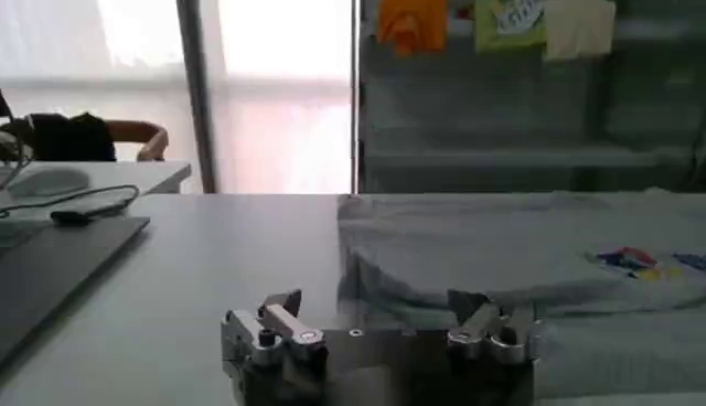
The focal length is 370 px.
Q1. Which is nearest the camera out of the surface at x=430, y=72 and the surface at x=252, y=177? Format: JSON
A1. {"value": "surface at x=430, y=72"}

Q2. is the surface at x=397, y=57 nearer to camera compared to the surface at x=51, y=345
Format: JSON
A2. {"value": false}

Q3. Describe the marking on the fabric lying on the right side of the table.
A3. a multicoloured print

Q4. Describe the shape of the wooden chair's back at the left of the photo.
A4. The wooden chair's back is curved.

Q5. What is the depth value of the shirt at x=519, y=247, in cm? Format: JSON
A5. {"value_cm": 40}

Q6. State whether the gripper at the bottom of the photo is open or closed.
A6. open

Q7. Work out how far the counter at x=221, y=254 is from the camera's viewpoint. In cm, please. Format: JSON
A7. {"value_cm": 38}

